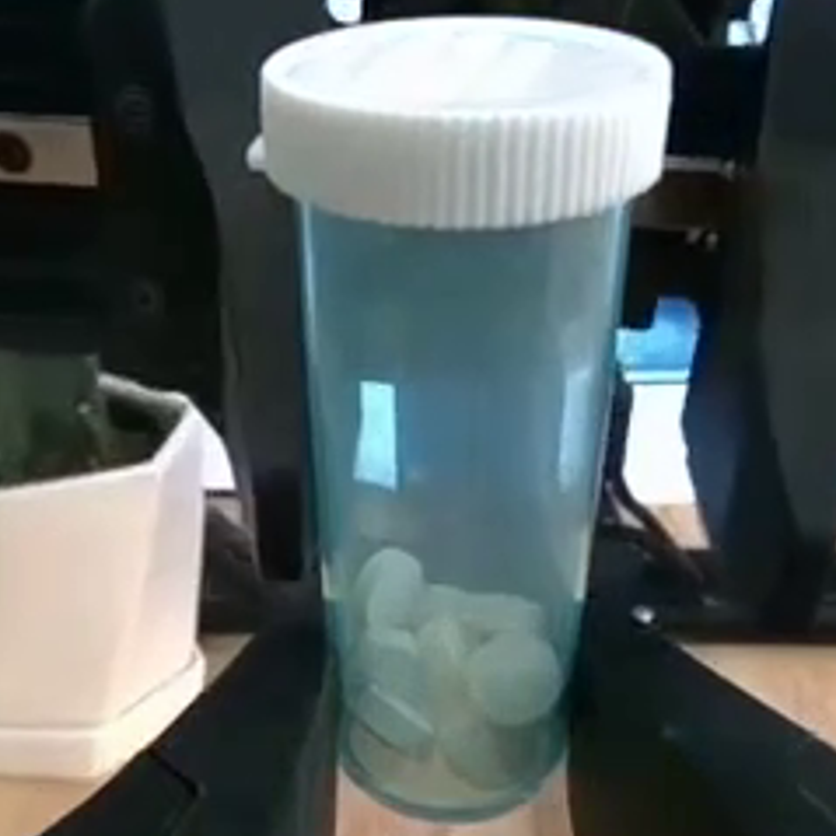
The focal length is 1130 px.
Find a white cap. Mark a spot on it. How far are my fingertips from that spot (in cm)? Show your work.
Where the fingertips would meet: at (451, 647), depth ≈ 10.9 cm
White cap: at (466, 124), depth ≈ 7.0 cm
Ahead = object depth - fingertip depth = 7.0 - 10.9 = -3.9 cm
Right of the fingertips ≈ -0.3 cm
Down from the fingertips ≈ -3.9 cm
Total distance = √(ahead² + right² + down²) = √((-3.9)² + (-0.3)² + (-3.9)²) = 5.5 cm
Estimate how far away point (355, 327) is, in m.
0.082
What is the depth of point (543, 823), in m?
0.451
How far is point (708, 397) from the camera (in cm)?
12.7
